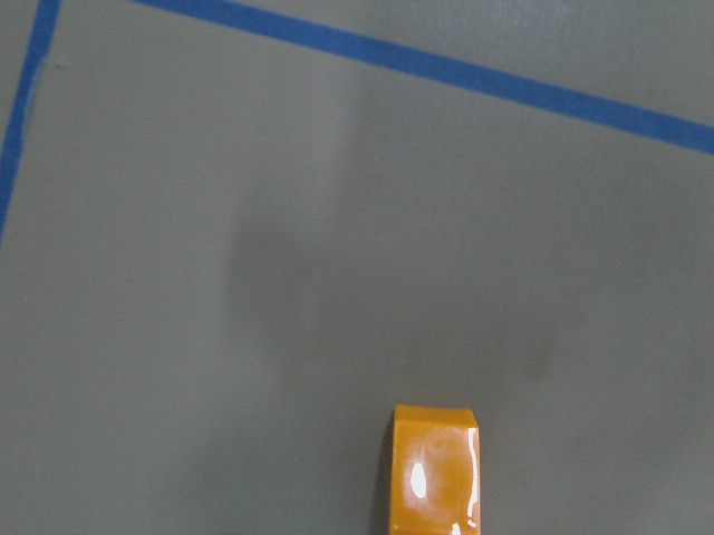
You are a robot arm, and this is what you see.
Input: Tell me how far into the scene the spot at 451,219 sits, measured from the camera. (Unit: cm) Round it. Return JSON.
Output: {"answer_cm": 18}
Input: Compute the depth of the spot at 531,394 in camera coordinates. (Unit: cm) Round it. Return JSON.
Output: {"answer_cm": 19}
Input: What's the distance to the spot at 79,155 from the camera position (cm)? Round it. Return JSON.
Output: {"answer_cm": 19}
Input: Can you tell how far the spot at 189,44 is from the camera (cm)? Round it. Return JSON.
Output: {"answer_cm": 18}
Input: How much distance lies between the spot at 189,44 and the spot at 531,394, point to point (cm)? Round it. Return JSON.
Output: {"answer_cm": 17}
Input: Determine the distance from the spot at 451,219 to the spot at 292,143. (Unit: cm) Round it. Return JSON.
Output: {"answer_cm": 6}
Input: i need the depth for the spot at 292,143
(Unit: cm) Round it. Return JSON.
Output: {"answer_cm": 18}
Input: Kindly provide the distance between the spot at 247,226 and the spot at 79,155. (Unit: cm) Round it. Return JSON.
Output: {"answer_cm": 7}
